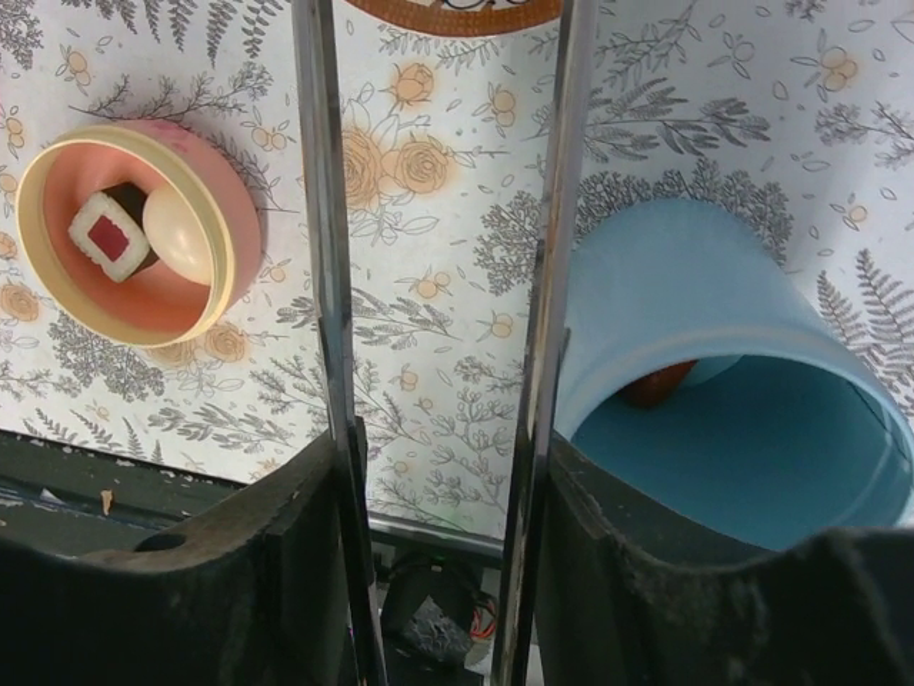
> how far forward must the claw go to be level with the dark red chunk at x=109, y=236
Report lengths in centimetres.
Looks like 18.2 centimetres.
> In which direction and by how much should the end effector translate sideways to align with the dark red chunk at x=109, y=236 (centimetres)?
Just about 18.3 centimetres to the left.
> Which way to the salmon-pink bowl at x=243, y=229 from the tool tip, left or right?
Left.
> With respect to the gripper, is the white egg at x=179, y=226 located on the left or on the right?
Going by the photo, left.
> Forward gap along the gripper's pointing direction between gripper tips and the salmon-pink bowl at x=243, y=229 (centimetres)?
The salmon-pink bowl at x=243, y=229 is 17.3 centimetres ahead.
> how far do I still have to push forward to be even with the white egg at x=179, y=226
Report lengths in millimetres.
Estimated 162 millimetres.
